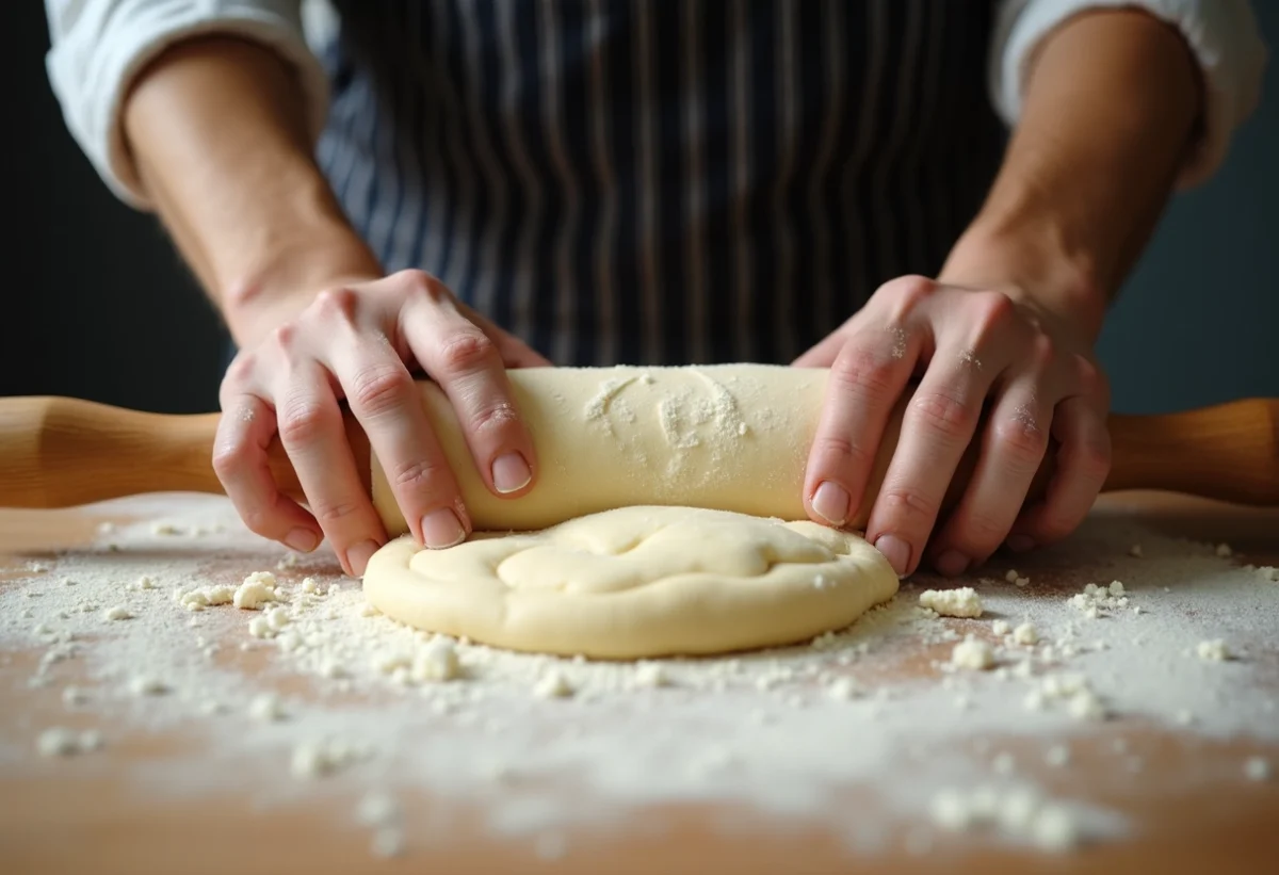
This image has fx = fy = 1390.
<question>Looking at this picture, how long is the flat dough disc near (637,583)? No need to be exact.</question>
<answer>Around 0.17 metres, longest side.</answer>
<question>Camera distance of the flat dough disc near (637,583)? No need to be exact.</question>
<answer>Close to 0.45 metres.</answer>
